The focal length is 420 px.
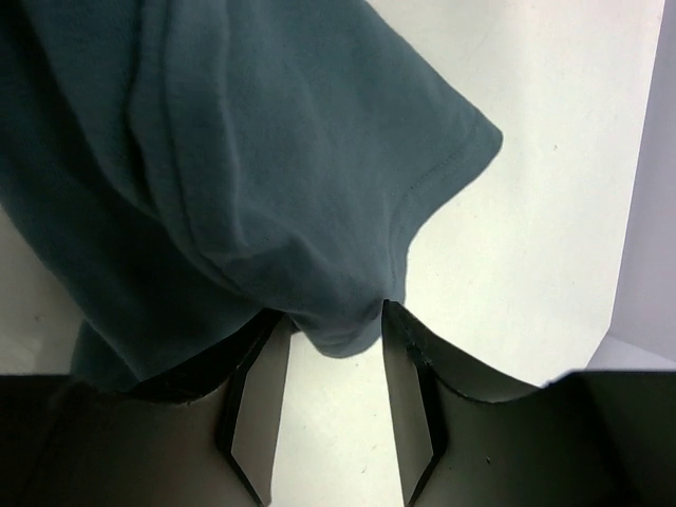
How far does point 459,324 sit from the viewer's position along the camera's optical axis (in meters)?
0.295

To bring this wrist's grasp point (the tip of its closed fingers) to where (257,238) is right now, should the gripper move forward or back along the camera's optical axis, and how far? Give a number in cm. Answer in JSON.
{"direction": "back", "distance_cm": 3.9}

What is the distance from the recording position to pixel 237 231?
10.6cm

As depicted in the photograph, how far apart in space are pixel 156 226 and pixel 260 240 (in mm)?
28

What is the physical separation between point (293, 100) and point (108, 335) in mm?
84

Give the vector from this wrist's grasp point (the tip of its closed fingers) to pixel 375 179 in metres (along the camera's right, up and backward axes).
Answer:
(0.015, 0.048, -0.006)

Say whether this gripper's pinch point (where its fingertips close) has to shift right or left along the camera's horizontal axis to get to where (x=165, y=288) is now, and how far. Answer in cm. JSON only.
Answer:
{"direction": "left", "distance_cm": 4.8}

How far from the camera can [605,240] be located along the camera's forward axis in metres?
0.506

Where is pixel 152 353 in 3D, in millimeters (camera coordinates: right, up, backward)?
(-54, -30, -122)

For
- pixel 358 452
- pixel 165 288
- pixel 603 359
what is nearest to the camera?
pixel 165 288

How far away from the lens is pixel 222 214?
10.3 cm

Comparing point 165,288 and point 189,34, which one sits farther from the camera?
point 165,288

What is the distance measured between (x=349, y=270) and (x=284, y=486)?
0.138 metres

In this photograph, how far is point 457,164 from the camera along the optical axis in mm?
175

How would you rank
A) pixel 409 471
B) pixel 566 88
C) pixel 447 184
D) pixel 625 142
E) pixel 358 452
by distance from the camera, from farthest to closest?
pixel 625 142, pixel 566 88, pixel 358 452, pixel 447 184, pixel 409 471

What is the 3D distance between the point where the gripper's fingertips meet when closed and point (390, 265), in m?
0.033

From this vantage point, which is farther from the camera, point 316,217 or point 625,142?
point 625,142

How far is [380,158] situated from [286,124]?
0.045 meters

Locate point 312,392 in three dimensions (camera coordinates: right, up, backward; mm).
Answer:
(-11, -69, -204)

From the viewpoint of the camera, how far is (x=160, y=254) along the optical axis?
0.115 metres

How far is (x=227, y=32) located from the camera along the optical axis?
10.2 centimetres

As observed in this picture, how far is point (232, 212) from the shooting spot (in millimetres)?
105

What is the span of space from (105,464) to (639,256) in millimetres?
731

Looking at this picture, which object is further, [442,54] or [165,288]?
[442,54]

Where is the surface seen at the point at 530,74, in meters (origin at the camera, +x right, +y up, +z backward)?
(0.121, 0.109, -0.253)

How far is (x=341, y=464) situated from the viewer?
0.802 ft

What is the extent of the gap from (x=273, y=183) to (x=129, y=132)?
0.040 m
